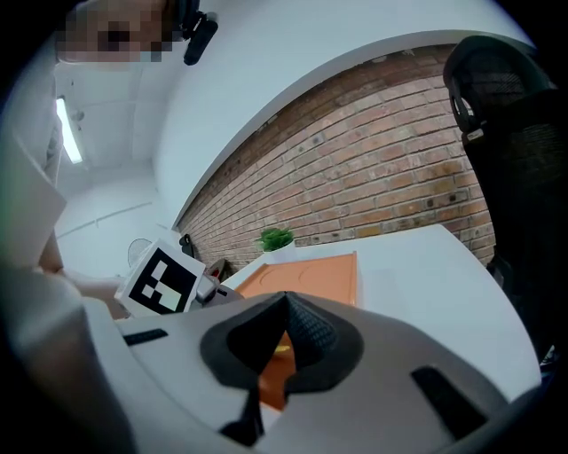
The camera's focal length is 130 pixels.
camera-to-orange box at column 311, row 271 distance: 0.26 metres
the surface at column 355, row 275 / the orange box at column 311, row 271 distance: 0.09 metres
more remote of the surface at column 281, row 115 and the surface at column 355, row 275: the surface at column 281, row 115
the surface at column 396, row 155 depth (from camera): 0.41 metres
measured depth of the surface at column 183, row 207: 1.51 metres
